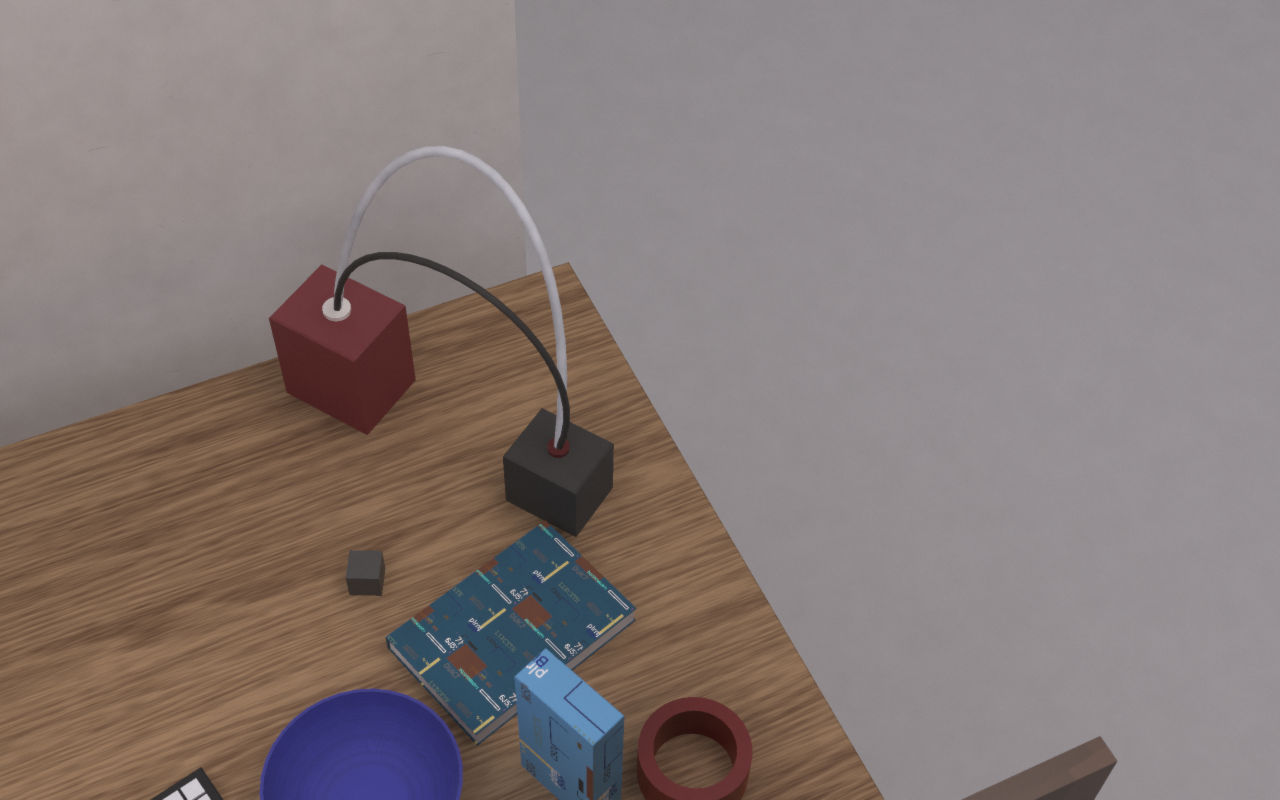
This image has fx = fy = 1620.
What's the camera's distance to the book @ 509,628? Use a full sentence. -> Seen from the camera, the book @ 509,628 lies at a depth of 1.56 metres.
What's the camera's distance to the box @ 568,732? Use a full sentence. -> Seen from the camera, the box @ 568,732 lies at a depth of 1.35 metres.
What's the camera's distance to the spot at 1218,169? Use a full sentence. -> Seen from the camera, the spot at 1218,169 lies at a depth of 2.91 metres.
What's the camera's distance to the cube @ 365,573? Use a full sentence. -> Seen from the camera, the cube @ 365,573 lies at a depth of 1.58 metres.
What's the camera's distance to the spot at 361,329? Use a full sentence. -> Seen from the camera, the spot at 361,329 lies at a depth of 1.65 metres.
What's the camera's distance to the spot at 314,287? Use a full sentence. -> Seen from the camera, the spot at 314,287 lies at a depth of 1.68 metres.
Range to the spot at 374,280? Use a full sentence. -> The camera is separated from the spot at 374,280 by 2.02 metres.
What's the camera's distance to the spot at 1263,713? Use a full sentence. -> Along the camera's viewing axis, the spot at 1263,713 is 2.25 metres out.
